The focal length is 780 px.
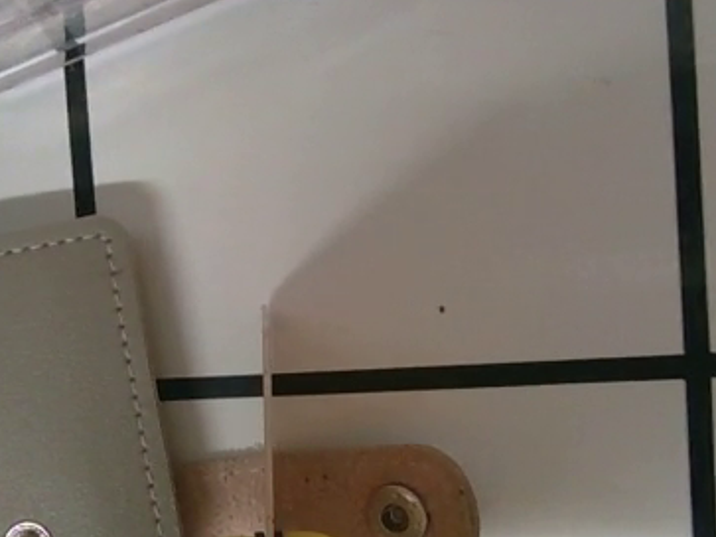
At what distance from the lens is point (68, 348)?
0.408 ft

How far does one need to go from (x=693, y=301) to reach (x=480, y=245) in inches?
1.33

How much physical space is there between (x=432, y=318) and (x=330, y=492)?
3.4 centimetres

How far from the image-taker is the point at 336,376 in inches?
5.22

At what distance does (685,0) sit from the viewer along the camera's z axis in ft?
0.421

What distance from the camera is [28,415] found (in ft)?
0.407

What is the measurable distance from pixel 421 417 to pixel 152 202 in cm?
5.9

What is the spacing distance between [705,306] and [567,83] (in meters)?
0.041

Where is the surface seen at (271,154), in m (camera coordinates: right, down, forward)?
(-0.015, -0.019, 0.132)

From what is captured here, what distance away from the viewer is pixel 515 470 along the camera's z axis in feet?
0.431

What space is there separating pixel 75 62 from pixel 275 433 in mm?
74

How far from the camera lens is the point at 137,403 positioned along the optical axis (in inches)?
4.89

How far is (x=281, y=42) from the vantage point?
132mm

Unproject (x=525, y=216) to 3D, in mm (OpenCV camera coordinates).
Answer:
(27, -8, 130)

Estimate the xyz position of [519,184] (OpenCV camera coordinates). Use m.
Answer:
(0.026, -0.013, 0.130)

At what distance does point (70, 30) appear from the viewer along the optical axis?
134 mm

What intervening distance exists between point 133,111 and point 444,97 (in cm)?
5.3

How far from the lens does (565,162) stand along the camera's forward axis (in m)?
0.130
